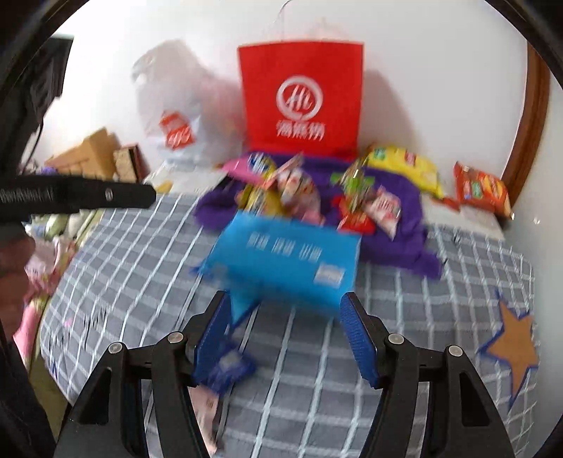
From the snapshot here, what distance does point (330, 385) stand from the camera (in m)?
0.178

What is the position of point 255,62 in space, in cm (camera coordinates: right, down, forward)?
(-5.4, -32.2, 29.3)

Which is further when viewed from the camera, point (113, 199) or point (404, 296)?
point (404, 296)

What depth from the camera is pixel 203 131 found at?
390mm

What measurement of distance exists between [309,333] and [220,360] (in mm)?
99

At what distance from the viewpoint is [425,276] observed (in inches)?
9.95

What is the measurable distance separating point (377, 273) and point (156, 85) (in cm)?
50.8

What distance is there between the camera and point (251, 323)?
9.03 inches

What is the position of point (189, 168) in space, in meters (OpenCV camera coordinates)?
(-0.239, -0.178, 0.480)

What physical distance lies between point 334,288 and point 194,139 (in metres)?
0.412

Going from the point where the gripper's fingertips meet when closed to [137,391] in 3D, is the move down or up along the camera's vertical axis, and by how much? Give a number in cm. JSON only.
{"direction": "down", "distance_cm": 2.2}

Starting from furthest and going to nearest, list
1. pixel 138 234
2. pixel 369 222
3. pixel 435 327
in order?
pixel 138 234
pixel 369 222
pixel 435 327

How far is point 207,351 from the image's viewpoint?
0.075 meters

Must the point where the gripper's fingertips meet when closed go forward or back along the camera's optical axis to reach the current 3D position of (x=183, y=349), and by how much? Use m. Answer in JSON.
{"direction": "back", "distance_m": 0.061}

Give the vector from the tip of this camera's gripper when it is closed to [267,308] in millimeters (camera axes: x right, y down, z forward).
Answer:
(-23, 42, 113)

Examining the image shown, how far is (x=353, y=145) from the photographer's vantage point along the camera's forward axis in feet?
1.213

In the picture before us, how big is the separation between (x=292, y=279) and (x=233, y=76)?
51.4 cm

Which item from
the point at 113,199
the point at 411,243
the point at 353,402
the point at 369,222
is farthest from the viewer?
the point at 369,222

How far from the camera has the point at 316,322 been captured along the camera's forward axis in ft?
0.745

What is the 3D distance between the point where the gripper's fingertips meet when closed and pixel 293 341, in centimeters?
11.1

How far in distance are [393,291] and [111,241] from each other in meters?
0.487

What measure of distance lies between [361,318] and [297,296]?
0.383 ft

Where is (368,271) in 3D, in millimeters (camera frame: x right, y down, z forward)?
(109, 41, 269)

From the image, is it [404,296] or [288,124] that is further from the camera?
[288,124]

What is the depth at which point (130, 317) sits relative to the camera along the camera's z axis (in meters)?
0.224

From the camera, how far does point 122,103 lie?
0.531 metres

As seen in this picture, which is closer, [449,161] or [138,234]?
[138,234]
